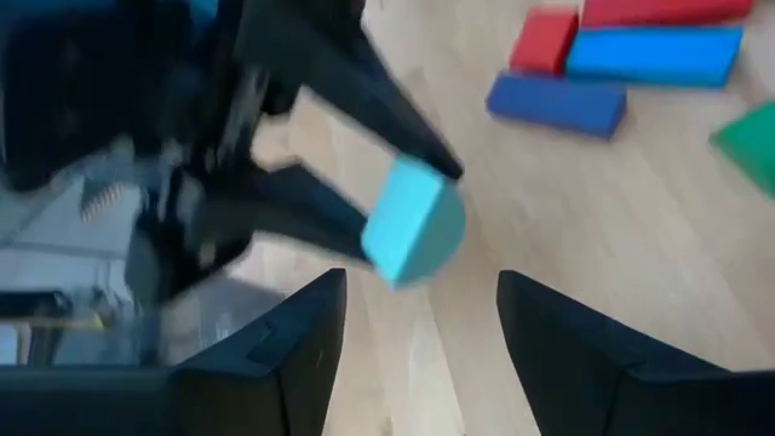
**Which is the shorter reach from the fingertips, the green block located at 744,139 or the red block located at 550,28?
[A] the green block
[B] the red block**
[A]

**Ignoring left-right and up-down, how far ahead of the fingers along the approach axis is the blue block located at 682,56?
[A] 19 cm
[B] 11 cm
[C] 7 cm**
[B]

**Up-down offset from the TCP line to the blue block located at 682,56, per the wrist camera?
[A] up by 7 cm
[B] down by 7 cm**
[A]

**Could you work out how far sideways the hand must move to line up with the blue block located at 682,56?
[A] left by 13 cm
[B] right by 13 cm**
[B]

